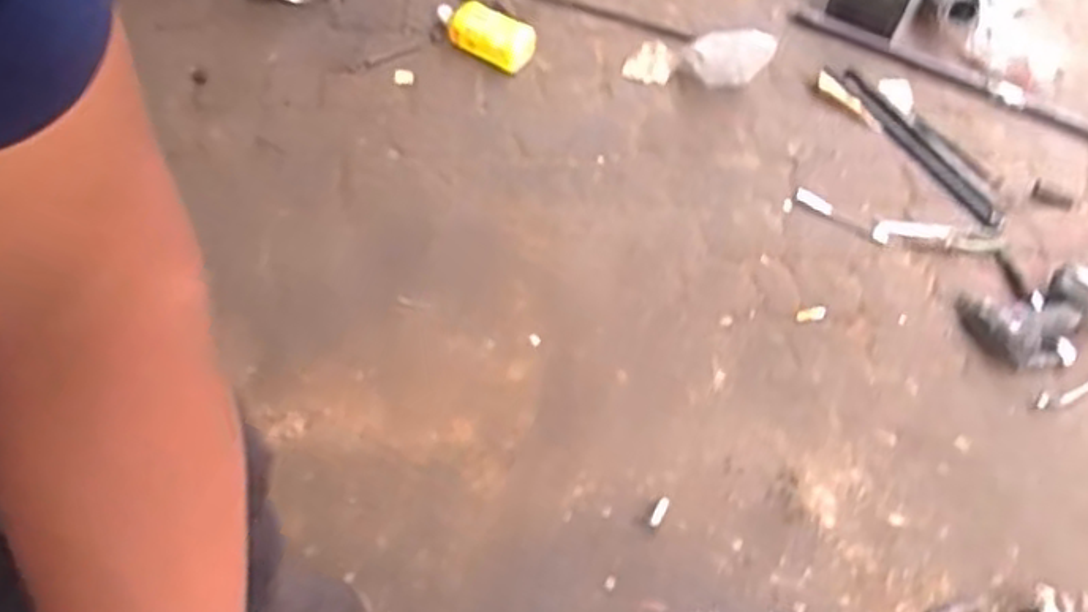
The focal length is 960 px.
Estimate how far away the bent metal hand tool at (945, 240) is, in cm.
177.5
